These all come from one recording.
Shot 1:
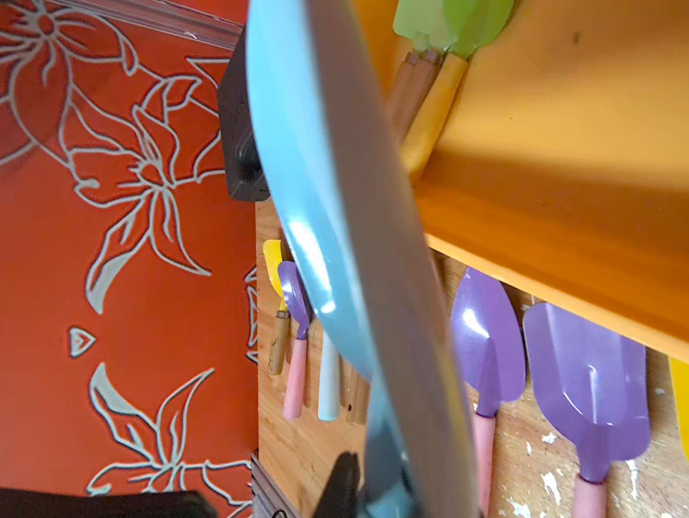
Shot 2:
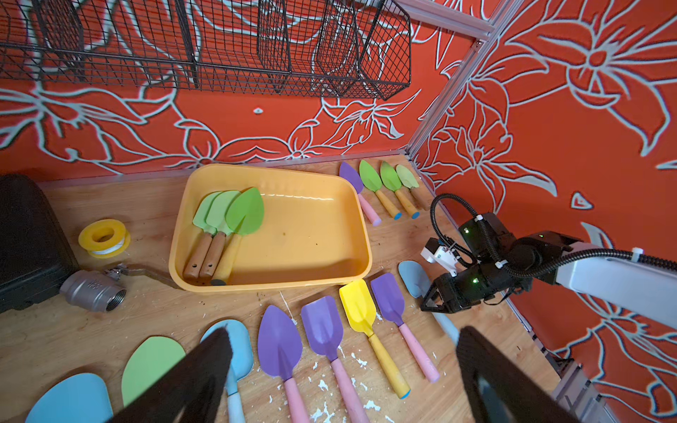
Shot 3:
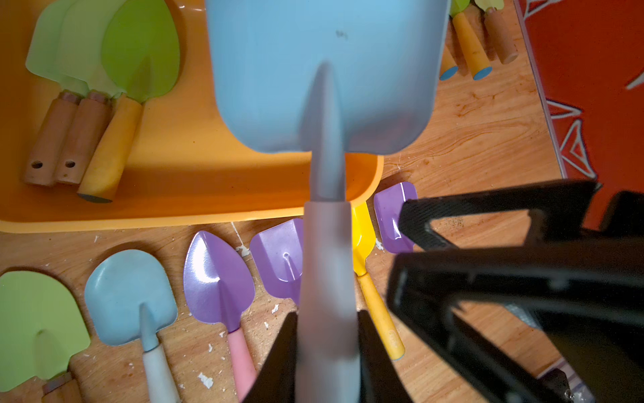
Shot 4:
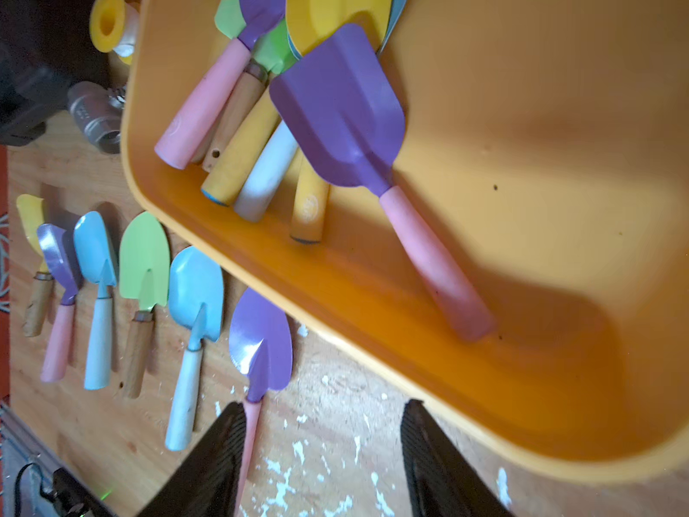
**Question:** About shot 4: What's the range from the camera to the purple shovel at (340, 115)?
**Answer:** 193 millimetres

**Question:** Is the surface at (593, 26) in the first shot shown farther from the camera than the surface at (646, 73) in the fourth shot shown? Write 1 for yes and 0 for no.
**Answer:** 1

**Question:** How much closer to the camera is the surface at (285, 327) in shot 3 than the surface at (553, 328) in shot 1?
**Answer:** 154 millimetres

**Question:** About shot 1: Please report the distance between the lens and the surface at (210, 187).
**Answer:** 749 millimetres

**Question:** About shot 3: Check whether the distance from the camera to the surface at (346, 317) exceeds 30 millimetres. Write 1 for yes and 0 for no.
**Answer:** 1

